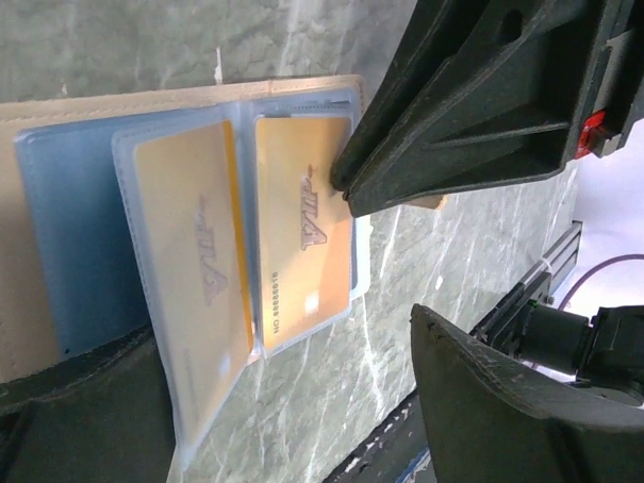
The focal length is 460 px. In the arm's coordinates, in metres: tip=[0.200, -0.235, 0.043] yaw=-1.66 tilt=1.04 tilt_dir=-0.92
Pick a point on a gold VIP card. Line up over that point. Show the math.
Gold VIP card: pixel (301, 207)
Going straight down, the gripper lands at: (246, 294)
Gap right in the picture: about 0.028 m
Gap up in the picture: about 0.029 m
Picture right, in the arm's axes = (cos(yaw), sin(yaw)) = (cos(-1.66), sin(-1.66)) = (-0.089, -0.996)
Picture up, in the arm's axes = (-sin(yaw), cos(yaw)) = (0.996, -0.089)
Move = gap right * picture right + gap up * picture up = 0.028 * (-0.089, -0.996) + 0.029 * (0.996, -0.089) = (0.026, -0.030) m
Goal = tip + move = (0.200, -0.235) + (0.026, -0.030) = (0.226, -0.265) m
Distance to move = sqrt(0.026^2 + (-0.030)^2) = 0.040 m
Lined up to begin with (within 0.02 m)? 0.040 >= 0.02, so no
